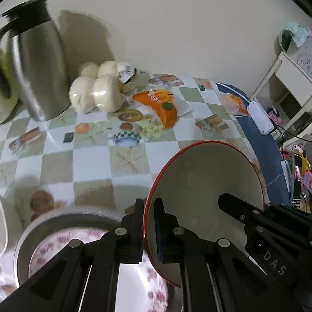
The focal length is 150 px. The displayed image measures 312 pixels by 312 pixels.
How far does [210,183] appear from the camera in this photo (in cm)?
13.9

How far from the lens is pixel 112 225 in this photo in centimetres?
14.9

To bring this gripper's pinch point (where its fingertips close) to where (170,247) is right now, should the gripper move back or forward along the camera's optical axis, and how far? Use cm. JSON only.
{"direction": "back", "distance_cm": 6.2}

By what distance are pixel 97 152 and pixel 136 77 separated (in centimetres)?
19.2

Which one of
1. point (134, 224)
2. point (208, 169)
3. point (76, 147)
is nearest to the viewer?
point (134, 224)

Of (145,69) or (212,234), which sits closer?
(212,234)

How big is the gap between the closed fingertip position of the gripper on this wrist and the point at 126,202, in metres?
0.103

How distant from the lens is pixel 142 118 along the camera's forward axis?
11.98 inches

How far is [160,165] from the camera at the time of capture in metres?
0.261

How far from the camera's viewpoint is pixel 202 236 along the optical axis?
0.454 ft

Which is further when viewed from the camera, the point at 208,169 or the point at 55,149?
the point at 55,149

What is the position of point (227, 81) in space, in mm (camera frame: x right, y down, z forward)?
(273, -286, 462)

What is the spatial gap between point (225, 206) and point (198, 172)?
4.7 centimetres

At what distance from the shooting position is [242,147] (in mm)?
331

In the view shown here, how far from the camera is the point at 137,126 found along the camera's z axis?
290mm

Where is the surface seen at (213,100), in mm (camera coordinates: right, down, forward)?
(172, -166, 396)

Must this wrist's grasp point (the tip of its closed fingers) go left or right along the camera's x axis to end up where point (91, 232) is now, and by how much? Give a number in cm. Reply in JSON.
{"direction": "left", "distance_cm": 6.6}

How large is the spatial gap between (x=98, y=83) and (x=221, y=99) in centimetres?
34.4

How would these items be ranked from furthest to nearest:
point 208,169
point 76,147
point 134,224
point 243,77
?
point 243,77
point 76,147
point 208,169
point 134,224

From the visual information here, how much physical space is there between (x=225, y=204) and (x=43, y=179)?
274 mm

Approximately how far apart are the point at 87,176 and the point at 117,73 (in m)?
0.216

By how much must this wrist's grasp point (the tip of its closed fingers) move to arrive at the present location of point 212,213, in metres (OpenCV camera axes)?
(0.069, 0.018, 0.013)

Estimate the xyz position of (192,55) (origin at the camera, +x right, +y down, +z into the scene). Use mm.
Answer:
(112, -302, 356)

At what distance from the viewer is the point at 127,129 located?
28.1 cm

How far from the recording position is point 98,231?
0.466 ft

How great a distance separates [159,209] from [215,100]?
408 millimetres

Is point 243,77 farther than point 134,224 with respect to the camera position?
Yes
